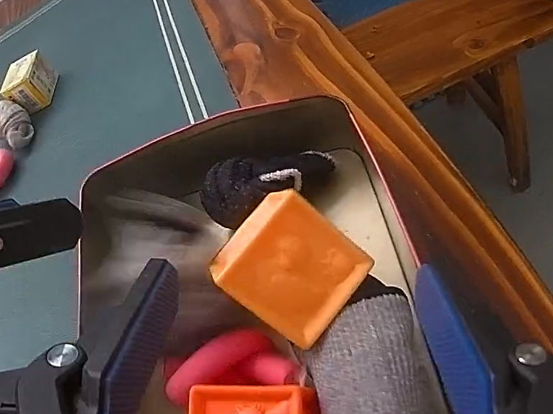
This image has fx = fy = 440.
### Which side of centre would the grey sock at pixel (375, 392) appear on in a copy of this photo wrongly mirrored left-to-right twice, right or left?
Right

### If this photo were mirrored top-to-bottom, would the grey sock at pixel (375, 392) appear on the left or right of the orange cube at pixel (287, 266)?
Right

